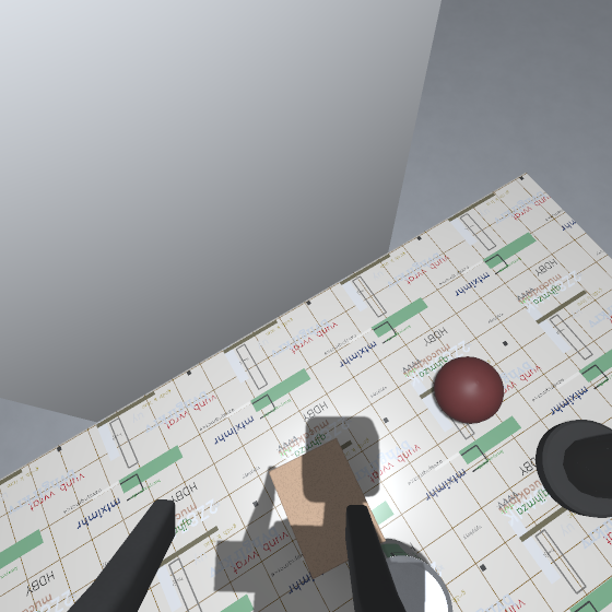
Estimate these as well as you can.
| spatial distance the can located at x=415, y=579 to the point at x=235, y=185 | 52.9 cm |
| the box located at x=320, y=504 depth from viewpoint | 37.2 cm |
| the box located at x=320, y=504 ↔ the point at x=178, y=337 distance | 65.5 cm |
